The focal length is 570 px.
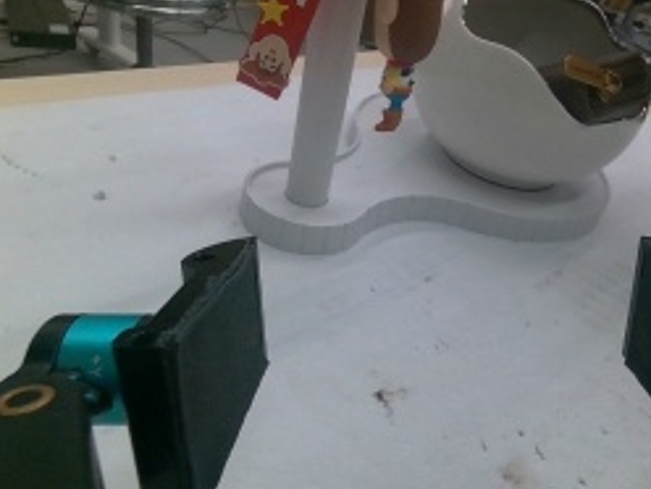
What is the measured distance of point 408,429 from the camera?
18.8 centimetres

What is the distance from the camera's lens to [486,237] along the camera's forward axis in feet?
0.97

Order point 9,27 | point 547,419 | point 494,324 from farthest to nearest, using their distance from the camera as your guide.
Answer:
point 9,27 > point 494,324 > point 547,419

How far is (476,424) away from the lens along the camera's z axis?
194 millimetres

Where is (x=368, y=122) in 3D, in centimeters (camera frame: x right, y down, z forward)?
(2.8, -7.6, 35.9)

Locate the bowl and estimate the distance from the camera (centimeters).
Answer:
[497,124], 27.6 centimeters

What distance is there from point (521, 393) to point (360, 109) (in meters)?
0.22

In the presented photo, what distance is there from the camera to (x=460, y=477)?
0.18 meters

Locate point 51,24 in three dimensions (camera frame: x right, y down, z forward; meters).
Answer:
(-0.871, -0.702, 1.981)

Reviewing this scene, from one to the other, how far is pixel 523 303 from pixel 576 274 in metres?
0.05

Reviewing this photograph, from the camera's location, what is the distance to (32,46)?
1960 millimetres

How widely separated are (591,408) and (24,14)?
2.24m

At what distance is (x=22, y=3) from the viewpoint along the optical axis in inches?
81.27

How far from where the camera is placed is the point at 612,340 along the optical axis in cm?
24.4

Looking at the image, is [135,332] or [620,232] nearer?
[135,332]

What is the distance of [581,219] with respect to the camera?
308 mm

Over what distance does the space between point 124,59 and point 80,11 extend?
15.09 inches

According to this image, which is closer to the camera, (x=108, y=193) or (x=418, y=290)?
(x=418, y=290)
